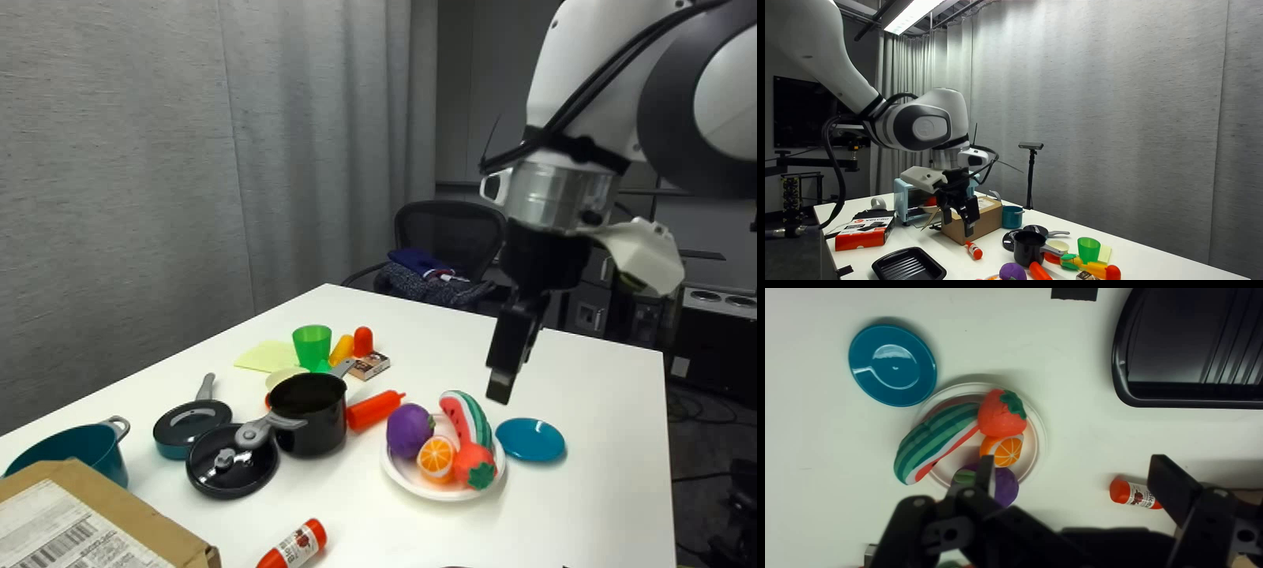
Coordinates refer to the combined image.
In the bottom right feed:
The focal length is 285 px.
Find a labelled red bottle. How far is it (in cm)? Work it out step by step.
Location: (1136, 493)
Endpoints: (1134, 504), (1139, 484)
Size in pixels = √((1139 − 1134)² + (504 − 484)²) = 21 px
Physical size ≈ 3.0 cm
Distance from the camera = focal length × physical size ÷ size in pixels = 285 × 3.0 ÷ 21 = 40.7 cm
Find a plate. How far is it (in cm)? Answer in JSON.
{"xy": [1033, 444], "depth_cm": 38.5}
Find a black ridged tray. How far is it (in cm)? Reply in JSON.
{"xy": [1185, 358], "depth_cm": 34.2}
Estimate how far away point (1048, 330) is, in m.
0.329
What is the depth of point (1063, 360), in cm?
34.6
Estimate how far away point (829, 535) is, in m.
0.464
